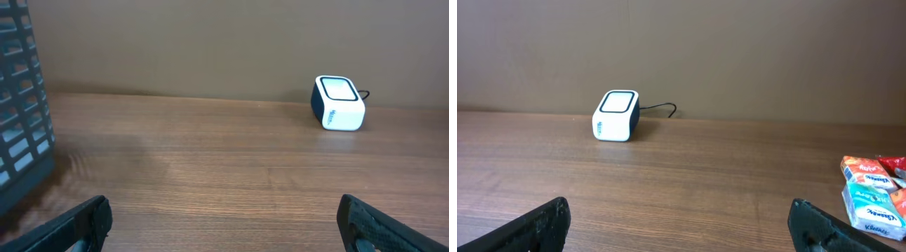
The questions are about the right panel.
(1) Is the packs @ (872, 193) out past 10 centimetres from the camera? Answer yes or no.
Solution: yes
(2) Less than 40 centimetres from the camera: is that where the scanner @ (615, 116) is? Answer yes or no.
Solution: no
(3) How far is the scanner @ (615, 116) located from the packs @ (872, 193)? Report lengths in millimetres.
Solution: About 471 millimetres.
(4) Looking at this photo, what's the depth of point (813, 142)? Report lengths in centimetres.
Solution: I'd say 50.3 centimetres.
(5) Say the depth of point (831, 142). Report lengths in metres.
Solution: That's 0.502 metres.
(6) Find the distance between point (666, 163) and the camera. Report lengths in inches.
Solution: Somewhere near 17.5 inches.
